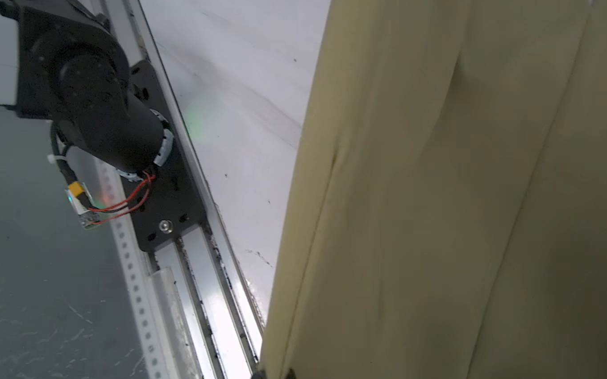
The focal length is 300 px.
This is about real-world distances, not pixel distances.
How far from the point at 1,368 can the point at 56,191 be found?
0.177m

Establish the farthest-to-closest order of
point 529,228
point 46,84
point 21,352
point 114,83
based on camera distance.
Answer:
1. point 21,352
2. point 529,228
3. point 114,83
4. point 46,84

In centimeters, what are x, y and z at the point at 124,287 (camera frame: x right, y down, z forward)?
(-17.1, 8.7, 26.4)

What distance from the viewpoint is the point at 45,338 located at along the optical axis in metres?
0.261

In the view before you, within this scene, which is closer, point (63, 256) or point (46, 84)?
point (46, 84)

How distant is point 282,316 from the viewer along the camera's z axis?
8.9cm

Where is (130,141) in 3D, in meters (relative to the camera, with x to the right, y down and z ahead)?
(-0.145, -0.037, 0.240)

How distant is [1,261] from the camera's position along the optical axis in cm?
29.8

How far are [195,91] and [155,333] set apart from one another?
230 millimetres

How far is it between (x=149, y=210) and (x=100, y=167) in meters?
0.094

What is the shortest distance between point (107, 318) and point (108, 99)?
0.618 ft

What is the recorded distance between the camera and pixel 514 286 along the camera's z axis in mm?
219

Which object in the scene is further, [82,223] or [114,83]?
[82,223]

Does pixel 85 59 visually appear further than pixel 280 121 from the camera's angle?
No

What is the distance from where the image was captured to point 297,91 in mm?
296

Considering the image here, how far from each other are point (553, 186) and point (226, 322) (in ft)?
0.864

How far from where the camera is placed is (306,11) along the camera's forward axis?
32.3cm

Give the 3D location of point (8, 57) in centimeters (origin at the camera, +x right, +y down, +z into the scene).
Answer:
(-15.9, -6.6, 15.1)

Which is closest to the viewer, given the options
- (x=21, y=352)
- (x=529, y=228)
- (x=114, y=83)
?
(x=114, y=83)

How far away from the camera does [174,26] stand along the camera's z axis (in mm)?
356

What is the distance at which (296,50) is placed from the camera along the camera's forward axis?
0.311m

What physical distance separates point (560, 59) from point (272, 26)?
0.807 ft

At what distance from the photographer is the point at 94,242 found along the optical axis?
28.4cm
